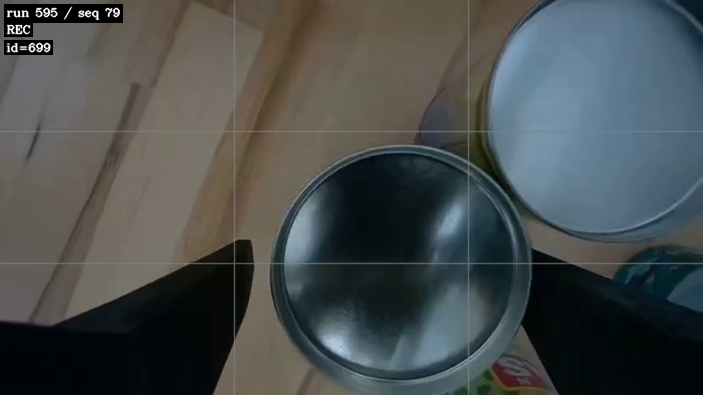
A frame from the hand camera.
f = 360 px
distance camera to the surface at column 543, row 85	88 mm
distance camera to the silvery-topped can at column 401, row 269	87 mm
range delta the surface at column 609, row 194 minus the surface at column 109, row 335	36 mm
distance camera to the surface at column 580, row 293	77 mm
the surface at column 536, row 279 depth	91 mm
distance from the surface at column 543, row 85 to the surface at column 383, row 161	44 mm
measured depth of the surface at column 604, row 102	89 mm
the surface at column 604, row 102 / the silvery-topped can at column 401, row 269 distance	66 mm
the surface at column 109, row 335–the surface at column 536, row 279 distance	92 mm
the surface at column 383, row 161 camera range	87 mm
